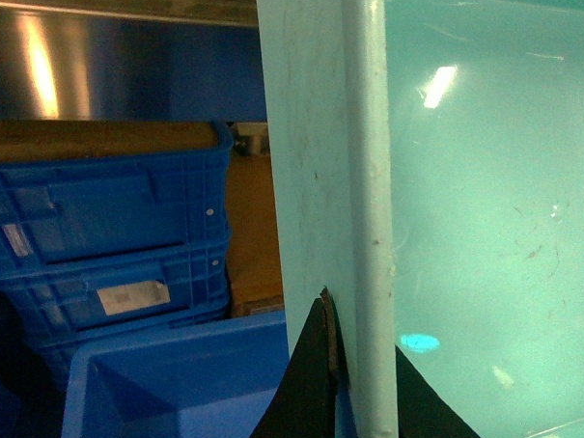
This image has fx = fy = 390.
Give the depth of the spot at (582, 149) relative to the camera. Somewhere near 201 mm.
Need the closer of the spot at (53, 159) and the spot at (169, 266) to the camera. I'd say the spot at (53, 159).
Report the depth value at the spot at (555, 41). Looks like 194 mm.
